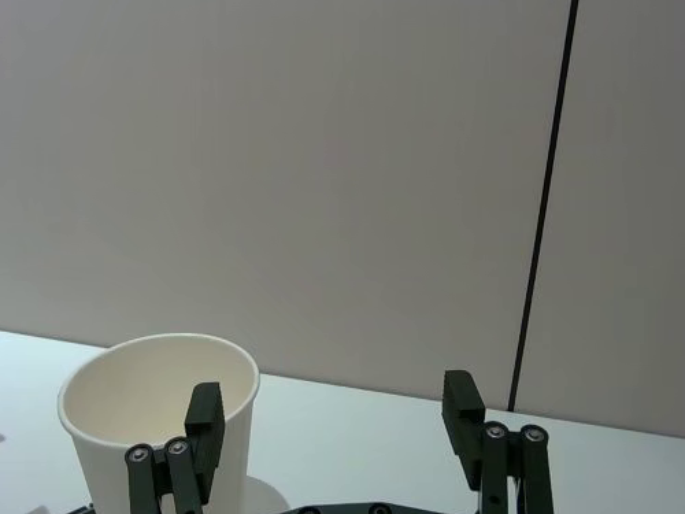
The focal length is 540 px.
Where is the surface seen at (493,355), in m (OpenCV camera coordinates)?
(0.112, 0.073, 0.408)

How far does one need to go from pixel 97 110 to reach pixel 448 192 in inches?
10.62

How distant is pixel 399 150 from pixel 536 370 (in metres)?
0.192

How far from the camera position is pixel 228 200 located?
406 millimetres

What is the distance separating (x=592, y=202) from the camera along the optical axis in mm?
353

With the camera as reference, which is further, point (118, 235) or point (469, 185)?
point (118, 235)

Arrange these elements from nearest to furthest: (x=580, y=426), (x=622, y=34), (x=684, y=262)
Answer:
(x=622, y=34)
(x=684, y=262)
(x=580, y=426)

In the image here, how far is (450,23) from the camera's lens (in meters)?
0.331

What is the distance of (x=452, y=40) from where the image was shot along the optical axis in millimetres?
334

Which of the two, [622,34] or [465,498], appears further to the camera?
[465,498]

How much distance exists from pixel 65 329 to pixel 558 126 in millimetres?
441

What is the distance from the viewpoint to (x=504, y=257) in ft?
1.241

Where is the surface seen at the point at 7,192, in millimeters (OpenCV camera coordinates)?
(-286, -55, 444)

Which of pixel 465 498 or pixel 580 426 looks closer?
pixel 465 498

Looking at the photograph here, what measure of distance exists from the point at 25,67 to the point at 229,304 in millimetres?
244

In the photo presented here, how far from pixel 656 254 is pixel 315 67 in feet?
0.836

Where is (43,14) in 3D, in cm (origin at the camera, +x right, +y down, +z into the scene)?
(-22.2, -18.0, 38.1)

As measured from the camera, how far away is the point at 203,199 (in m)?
0.409

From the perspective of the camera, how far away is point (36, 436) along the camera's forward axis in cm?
38.3

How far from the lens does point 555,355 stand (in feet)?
1.306

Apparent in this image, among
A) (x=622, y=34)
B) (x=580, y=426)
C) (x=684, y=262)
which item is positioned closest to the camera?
(x=622, y=34)

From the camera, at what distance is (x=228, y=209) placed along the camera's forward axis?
1.339ft

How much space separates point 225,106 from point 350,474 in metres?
0.269
